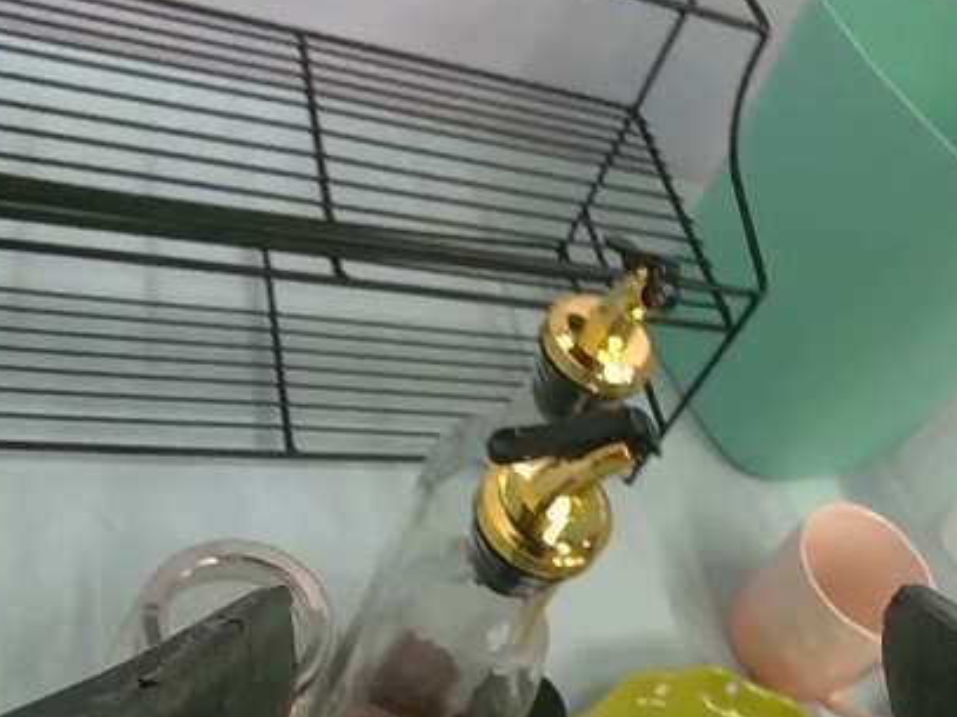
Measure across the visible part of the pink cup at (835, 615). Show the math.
Actual span ≈ 11.3 cm
Edges: (800, 700), (878, 516)
Span in pixels = √((878 - 800)² + (700 - 516)²) = 200 px
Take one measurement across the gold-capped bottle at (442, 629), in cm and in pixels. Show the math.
Actual span ≈ 5.3 cm
Edges: (380, 598), (538, 676)
Span in pixels = √((538 - 380)² + (676 - 598)²) = 176 px
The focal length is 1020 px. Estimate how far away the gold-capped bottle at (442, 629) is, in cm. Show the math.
Depth = focal length × actual span / span in pixels = 1020 × 5.3 / 176 = 30.7 cm
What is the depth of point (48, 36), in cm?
65.4
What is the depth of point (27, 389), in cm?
50.1
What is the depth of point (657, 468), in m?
0.655
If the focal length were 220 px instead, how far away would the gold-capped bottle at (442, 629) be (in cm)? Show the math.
Depth = focal length × actual span / span in pixels = 220 × 5.3 / 176 = 6.6 cm
